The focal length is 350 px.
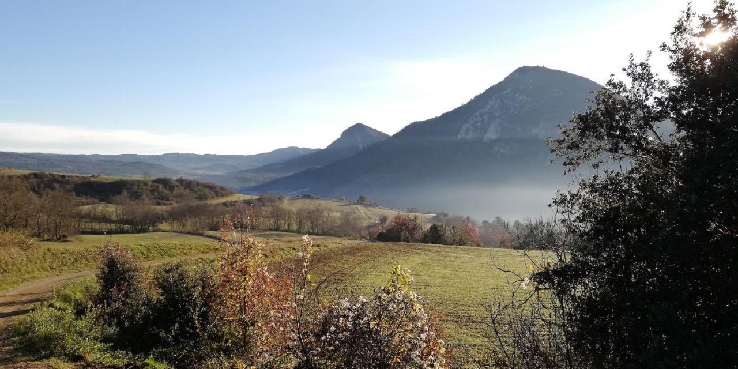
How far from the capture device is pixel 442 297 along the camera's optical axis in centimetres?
2659

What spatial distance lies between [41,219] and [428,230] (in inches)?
2219

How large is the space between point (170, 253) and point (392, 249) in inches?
1123

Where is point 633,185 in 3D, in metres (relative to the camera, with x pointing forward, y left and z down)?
(8.74, -6.57, 0.02)

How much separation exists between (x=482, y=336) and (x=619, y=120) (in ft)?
42.0

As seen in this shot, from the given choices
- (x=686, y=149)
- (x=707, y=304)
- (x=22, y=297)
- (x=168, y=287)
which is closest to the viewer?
(x=707, y=304)

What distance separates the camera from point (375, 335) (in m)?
6.66

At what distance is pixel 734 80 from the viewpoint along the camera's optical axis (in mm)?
6660

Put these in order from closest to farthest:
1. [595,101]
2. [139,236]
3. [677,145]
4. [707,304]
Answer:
[707,304]
[677,145]
[595,101]
[139,236]

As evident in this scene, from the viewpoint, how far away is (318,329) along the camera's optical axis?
8320mm

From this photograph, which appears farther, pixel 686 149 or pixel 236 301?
pixel 236 301

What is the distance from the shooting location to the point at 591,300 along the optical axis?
7.59m

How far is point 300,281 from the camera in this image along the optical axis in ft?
29.8

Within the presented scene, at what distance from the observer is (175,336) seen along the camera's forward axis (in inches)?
514

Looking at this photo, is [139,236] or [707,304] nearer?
[707,304]

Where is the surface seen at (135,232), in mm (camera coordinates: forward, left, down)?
(66500, 44069, 9097)

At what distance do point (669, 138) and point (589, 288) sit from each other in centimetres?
608

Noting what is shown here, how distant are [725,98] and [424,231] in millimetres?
62916

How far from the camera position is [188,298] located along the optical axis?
1316cm

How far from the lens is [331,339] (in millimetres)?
7500

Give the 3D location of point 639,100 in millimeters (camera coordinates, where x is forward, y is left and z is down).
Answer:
(9797, -7520, -2351)

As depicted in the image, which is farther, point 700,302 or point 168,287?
point 168,287

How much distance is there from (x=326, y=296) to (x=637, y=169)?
63.0 feet
